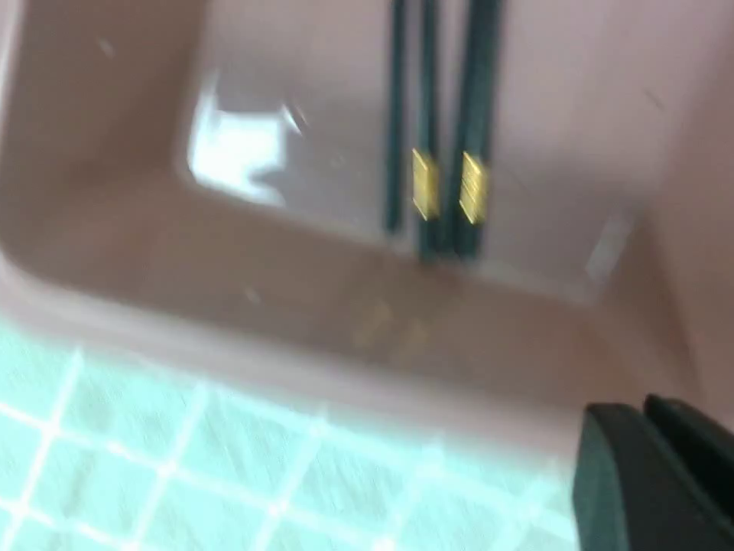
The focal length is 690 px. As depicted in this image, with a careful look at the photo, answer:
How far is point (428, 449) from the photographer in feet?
0.93

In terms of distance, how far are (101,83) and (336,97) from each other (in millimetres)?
83

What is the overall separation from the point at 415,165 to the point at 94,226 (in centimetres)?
11.3

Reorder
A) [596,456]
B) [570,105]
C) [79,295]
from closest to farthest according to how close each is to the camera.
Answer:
[596,456], [79,295], [570,105]

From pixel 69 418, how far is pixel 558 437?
0.619 feet

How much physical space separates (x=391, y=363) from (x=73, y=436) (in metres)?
0.16

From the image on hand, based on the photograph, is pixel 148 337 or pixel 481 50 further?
pixel 481 50

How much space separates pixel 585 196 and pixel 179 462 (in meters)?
0.19

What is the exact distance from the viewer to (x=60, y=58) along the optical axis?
166 mm

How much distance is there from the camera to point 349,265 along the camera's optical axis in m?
0.23

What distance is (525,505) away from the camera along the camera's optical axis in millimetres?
288

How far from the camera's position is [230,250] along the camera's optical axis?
0.704ft

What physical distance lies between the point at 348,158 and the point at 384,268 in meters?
0.04

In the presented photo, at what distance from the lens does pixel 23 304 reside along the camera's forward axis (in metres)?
0.17

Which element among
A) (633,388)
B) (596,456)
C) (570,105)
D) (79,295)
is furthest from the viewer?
(570,105)

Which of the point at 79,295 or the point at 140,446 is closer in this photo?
the point at 79,295

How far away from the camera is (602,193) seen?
0.26 m

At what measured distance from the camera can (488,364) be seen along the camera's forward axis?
19.6 centimetres

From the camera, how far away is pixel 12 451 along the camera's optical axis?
0.27 meters

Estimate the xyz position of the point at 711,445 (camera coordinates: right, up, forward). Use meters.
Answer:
(0.050, -0.025, 0.100)

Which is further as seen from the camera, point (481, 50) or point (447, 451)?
point (447, 451)

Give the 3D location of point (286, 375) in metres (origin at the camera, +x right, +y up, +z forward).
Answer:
(-0.021, -0.026, 0.182)

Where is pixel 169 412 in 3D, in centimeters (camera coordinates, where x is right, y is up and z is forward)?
(-7.8, -5.4, 27.3)
